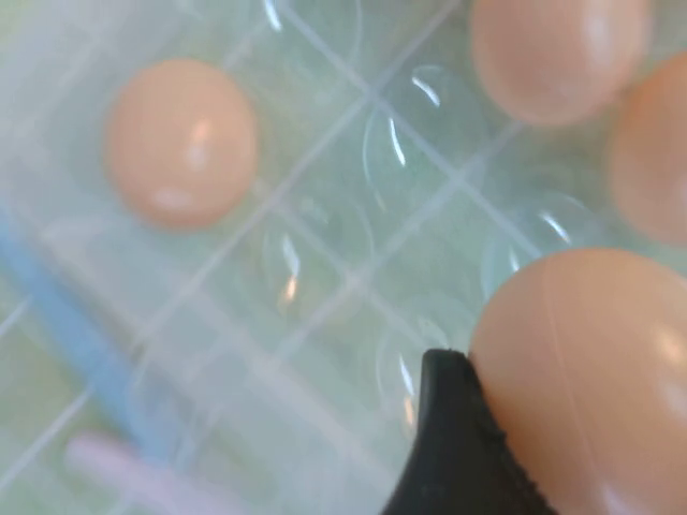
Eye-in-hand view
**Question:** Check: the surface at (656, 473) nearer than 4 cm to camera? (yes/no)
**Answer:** No

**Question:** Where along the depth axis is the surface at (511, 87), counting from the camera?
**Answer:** 17.8 cm

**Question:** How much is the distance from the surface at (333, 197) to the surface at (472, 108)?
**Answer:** 5.6 cm

